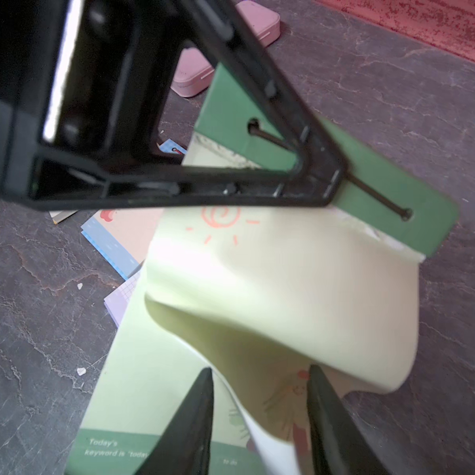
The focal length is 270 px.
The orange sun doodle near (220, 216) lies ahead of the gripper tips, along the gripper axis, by 1.6 centimeters.
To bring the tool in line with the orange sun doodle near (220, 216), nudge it left.
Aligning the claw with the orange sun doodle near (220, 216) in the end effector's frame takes 1.2 centimeters to the left and 5.4 centimeters up.
